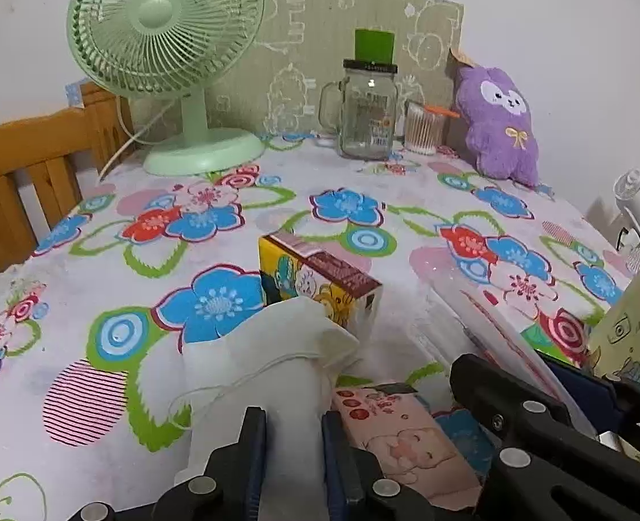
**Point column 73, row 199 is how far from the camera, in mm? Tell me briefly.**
Along the camera's viewing axis, point column 73, row 199 is 552 mm out.

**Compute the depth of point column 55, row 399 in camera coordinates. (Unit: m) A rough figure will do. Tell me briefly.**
The distance from the camera to point column 55, row 399 is 0.15 m.

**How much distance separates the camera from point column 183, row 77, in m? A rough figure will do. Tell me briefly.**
In camera coordinates, point column 183, row 77 has a depth of 0.33 m.

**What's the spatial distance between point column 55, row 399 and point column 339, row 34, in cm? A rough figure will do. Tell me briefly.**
Measured point to point, point column 55, row 399 and point column 339, row 34 are 59 cm apart.

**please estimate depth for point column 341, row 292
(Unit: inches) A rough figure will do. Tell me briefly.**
Point column 341, row 292 sits 6 in from the camera.

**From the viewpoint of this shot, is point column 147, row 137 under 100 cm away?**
Yep

